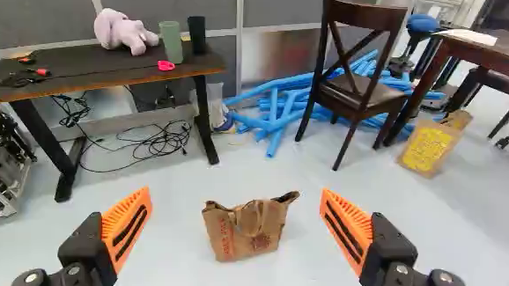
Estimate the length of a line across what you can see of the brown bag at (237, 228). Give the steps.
Actual span ≈ 33.1 cm
Edges: (207, 232), (284, 223)
Span in pixels = √((284 − 207)² + (232 − 223)²) = 78 px
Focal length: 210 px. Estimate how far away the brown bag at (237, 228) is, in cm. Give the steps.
Distance = focal length × actual span / span in pixels = 210 × 33.1 / 78 = 89.1 cm
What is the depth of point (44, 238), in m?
1.000
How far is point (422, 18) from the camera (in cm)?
223.9
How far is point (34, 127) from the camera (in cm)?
102.7
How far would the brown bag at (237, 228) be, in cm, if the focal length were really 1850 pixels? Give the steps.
Distance = focal length × actual span / span in pixels = 1850 × 33.1 / 78 = 785.1 cm
